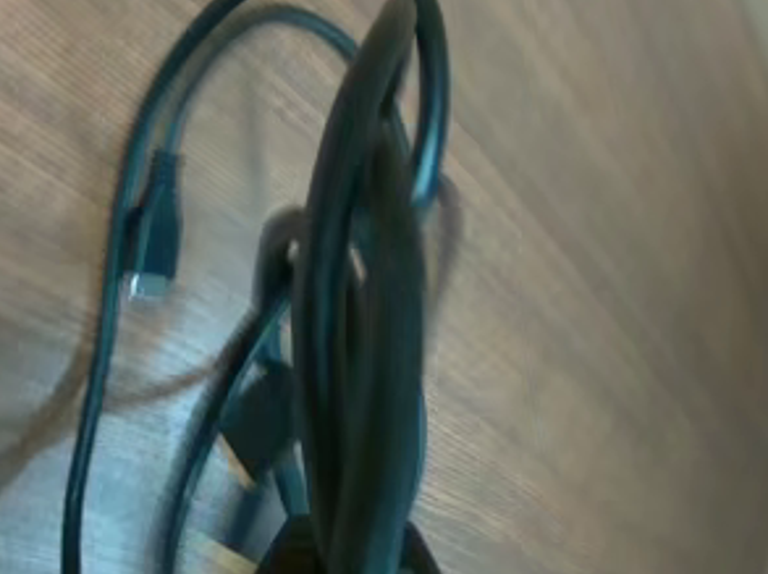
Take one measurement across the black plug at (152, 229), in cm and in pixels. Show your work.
Real span: about 4.7 cm
Edge pixels: (145, 298), (161, 150)
Span in pixels = sqrt((161 - 145)^2 + (298 - 150)^2) = 149 px
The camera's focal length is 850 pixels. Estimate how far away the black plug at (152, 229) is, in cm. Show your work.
Depth = focal length * real span / span in pixels = 850 * 4.7 / 149 = 26.8 cm
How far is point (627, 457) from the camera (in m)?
0.56
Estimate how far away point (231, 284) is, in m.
0.30
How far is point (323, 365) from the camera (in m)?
0.10
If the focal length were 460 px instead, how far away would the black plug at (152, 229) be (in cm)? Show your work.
Depth = focal length * real span / span in pixels = 460 * 4.7 / 149 = 14.5 cm
